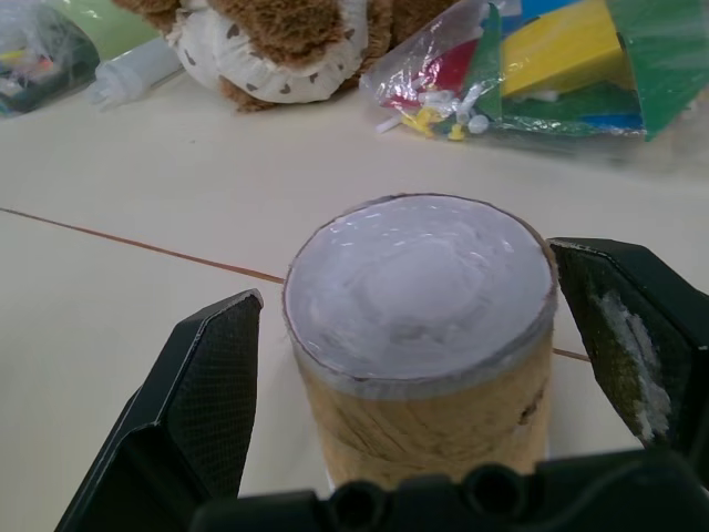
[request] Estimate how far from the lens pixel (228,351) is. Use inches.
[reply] 3 in.
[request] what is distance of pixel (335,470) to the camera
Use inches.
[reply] 4 in.
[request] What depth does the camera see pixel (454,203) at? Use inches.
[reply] 4 in.
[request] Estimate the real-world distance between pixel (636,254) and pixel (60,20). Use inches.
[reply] 22 in.
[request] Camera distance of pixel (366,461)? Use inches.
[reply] 3 in.
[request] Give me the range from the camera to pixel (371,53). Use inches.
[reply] 11 in.
